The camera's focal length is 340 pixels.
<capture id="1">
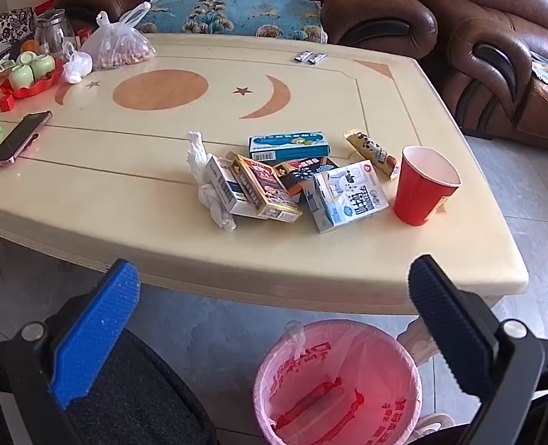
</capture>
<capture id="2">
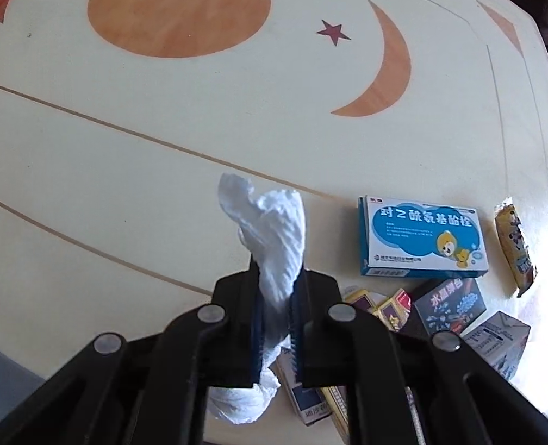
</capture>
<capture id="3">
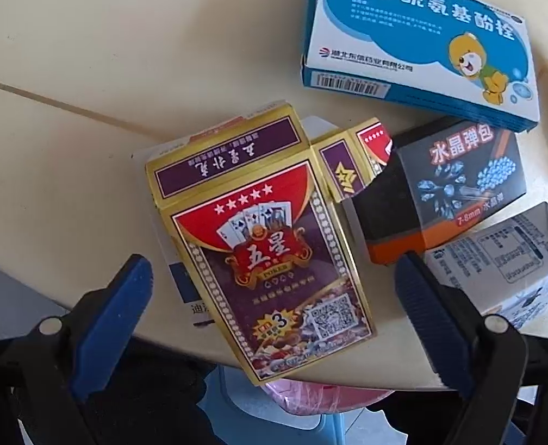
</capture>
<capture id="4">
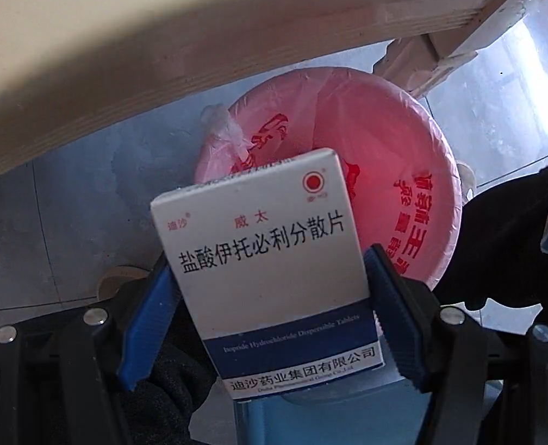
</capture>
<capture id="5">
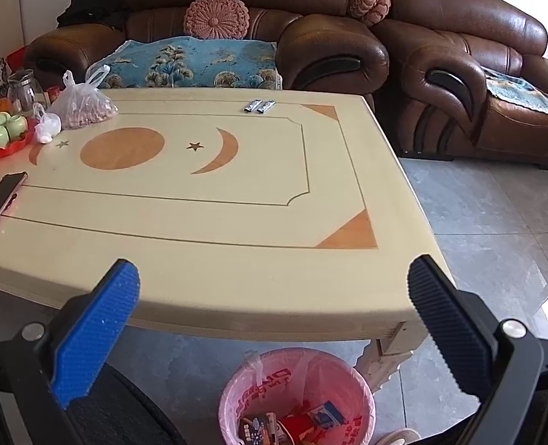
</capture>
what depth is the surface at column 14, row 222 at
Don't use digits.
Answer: Fifty centimetres.
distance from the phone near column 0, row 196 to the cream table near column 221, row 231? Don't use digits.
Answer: Forty-eight centimetres.
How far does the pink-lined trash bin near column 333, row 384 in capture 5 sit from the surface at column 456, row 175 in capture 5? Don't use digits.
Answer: One hundred thirty-five centimetres.
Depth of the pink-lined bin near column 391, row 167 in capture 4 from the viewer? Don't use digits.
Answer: Thirty-nine centimetres.
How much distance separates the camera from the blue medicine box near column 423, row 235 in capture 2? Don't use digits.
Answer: Twenty-four centimetres.
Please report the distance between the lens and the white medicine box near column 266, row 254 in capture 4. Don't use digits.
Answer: Ten centimetres.
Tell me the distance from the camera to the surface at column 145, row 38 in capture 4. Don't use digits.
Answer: Ten centimetres.
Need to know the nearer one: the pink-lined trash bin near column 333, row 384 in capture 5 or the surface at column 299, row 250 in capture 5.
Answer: The surface at column 299, row 250 in capture 5.
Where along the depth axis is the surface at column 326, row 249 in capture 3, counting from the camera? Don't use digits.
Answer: Thirteen centimetres.
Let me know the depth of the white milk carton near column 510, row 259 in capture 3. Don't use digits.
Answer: Twelve centimetres.
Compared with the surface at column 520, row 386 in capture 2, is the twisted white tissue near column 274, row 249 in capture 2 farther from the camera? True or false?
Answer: False.
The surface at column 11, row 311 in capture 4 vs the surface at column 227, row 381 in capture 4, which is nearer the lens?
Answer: The surface at column 227, row 381 in capture 4.
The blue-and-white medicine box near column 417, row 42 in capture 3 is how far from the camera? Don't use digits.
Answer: Eleven centimetres.
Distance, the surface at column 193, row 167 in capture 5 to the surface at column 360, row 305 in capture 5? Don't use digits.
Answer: Forty-two centimetres.
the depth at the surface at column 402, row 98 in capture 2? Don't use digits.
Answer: Thirty-two centimetres.
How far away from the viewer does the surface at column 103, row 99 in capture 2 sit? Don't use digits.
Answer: Twenty-five centimetres.
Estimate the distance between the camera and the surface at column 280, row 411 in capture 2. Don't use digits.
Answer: Twenty-three centimetres.
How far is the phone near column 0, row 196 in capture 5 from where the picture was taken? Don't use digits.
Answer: Fifty-two centimetres.
